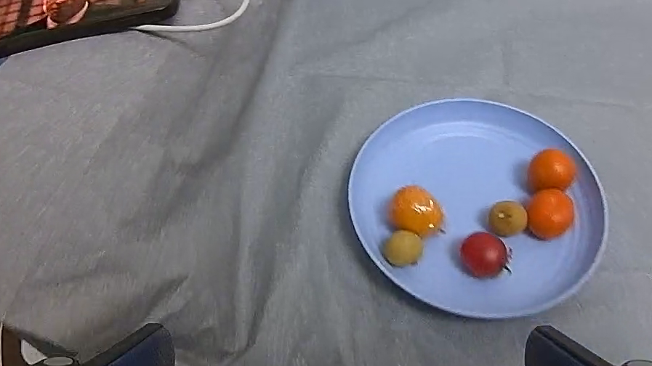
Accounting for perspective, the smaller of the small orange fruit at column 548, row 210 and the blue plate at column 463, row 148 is the small orange fruit.
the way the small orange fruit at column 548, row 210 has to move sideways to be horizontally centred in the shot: left.
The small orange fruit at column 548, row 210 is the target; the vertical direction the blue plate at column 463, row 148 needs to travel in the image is down.
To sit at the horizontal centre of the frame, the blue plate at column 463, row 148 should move left.
